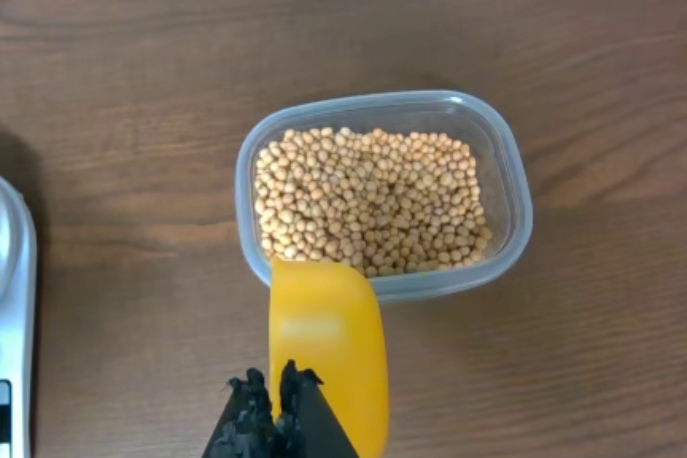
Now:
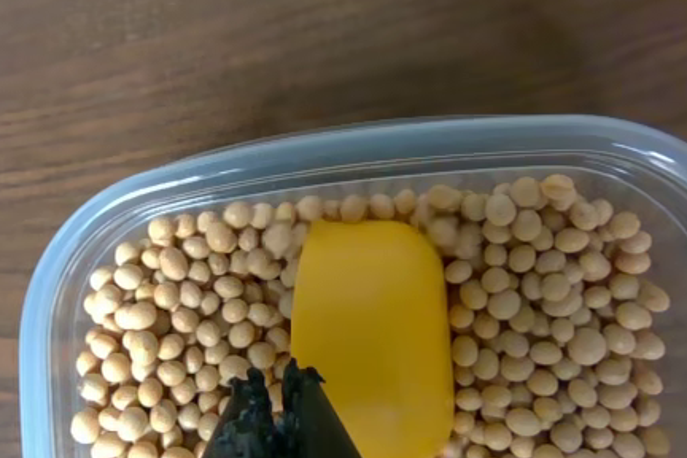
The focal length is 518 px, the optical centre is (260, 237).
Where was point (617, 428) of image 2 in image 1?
[465, 217]
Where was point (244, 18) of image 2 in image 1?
[297, 75]
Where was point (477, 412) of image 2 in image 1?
[413, 211]
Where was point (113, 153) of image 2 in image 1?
[232, 135]
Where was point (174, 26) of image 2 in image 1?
[262, 78]
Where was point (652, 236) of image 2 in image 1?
[471, 139]
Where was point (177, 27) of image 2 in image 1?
[264, 78]
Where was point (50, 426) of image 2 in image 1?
[245, 203]
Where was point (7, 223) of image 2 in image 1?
[173, 168]
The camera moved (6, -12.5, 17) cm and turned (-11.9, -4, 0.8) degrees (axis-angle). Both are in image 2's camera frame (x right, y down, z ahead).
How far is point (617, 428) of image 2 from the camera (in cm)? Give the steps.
In image 1: (465, 217)
Lens distortion: small
Corrected for the turn = (465, 217) rotated by (11.9, 4, -0.8) degrees = (514, 101)
Disparity in y = 101 − 428 = -327 px
Pixels from centre = 101 − 237 = -136 px
Depth = (focal length × move down − pixels from centre × move ahead) ÷ disparity = (518 × (-12.5) − (-136) × 17) ÷ (-327) = (-6475 − (-2312)) ÷ (-327) = -4163 ÷ (-327) = 12.7 cm
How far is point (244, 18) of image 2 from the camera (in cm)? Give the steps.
In image 1: (297, 75)
Lens distortion: small
Corrected for the turn = (297, 75) rotated by (11.9, 4, -0.8) degrees = (336, -56)
Disparity in x = 336 − 244 = 92 px
Pixels from centre = 336 − 260 = 76 px
Depth = (focal length × move right − pixels from centre × move ahead) ÷ disparity = (518 × 6 − 76 × 17) ÷ 92 = (3108 − 1292) ÷ 92 = 1816 ÷ 92 = 19.7 cm
